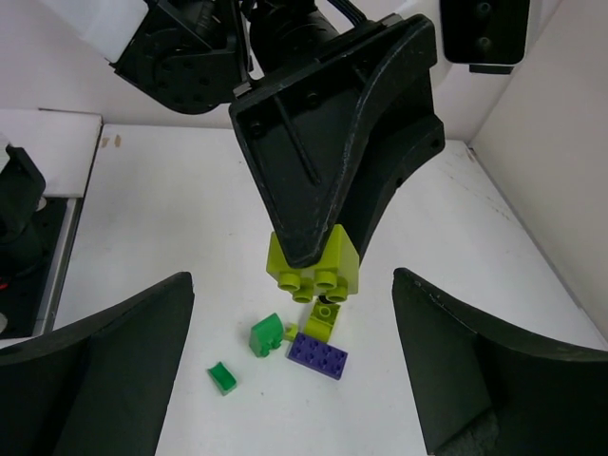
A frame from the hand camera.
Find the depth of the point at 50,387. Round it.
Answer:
3 in
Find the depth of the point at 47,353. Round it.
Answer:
3 in
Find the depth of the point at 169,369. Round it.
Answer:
5 in
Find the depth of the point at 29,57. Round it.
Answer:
21 in
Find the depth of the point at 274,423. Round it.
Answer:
15 in
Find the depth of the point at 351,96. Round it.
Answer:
7 in
